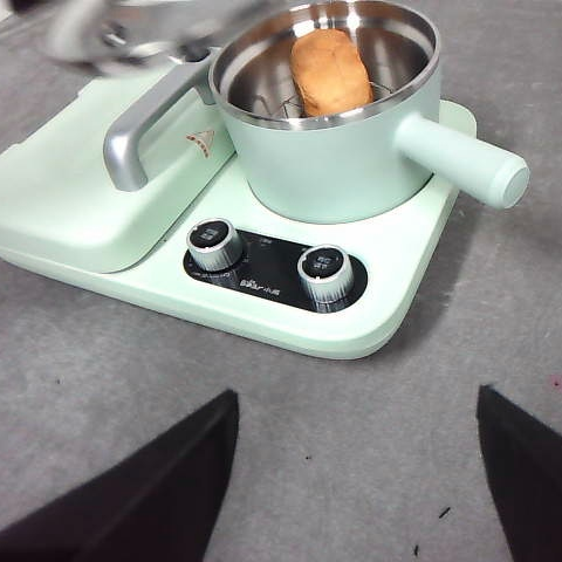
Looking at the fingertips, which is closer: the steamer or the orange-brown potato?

steamer

